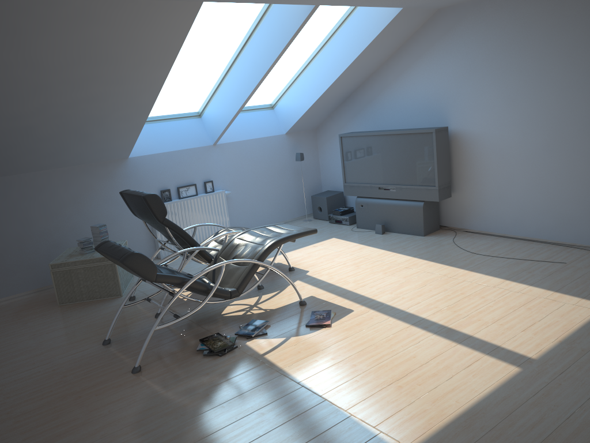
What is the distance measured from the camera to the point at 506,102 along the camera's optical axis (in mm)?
6139

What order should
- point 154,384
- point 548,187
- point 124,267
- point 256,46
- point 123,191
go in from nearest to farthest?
point 154,384 → point 124,267 → point 123,191 → point 548,187 → point 256,46

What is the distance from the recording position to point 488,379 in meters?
3.43

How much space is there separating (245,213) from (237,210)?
6.9 inches

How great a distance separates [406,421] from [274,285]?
9.33ft

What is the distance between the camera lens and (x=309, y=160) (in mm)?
9010

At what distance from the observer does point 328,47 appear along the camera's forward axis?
24.1ft

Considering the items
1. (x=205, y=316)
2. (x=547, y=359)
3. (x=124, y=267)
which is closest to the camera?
(x=547, y=359)

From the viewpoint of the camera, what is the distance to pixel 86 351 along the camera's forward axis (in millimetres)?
4595

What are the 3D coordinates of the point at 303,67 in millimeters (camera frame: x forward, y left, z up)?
(7860, -129, 2371)

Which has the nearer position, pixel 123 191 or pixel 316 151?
pixel 123 191

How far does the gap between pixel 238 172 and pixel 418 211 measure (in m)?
2.91

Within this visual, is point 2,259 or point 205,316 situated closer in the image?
point 205,316

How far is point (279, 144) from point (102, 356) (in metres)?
5.01

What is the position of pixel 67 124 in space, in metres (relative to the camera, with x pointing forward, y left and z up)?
(5.67, 2.52, 1.07)

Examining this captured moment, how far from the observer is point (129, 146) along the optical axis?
678 centimetres

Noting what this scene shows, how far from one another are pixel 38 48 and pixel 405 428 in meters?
4.13

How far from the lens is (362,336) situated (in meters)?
4.26

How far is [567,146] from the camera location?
18.7ft

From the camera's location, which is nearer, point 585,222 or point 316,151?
point 585,222

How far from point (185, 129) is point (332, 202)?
2.66 metres

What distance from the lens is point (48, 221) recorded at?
6.54m

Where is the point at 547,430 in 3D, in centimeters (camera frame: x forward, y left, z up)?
(287, -142, -117)
